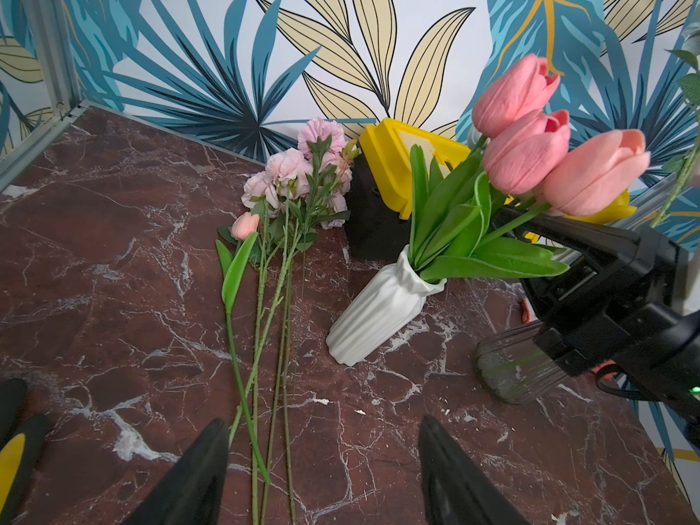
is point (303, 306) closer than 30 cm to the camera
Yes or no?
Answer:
no
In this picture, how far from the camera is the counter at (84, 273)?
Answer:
31.2 cm
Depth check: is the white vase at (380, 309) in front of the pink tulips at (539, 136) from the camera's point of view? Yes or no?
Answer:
no
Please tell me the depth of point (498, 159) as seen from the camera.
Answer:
18.6 cm
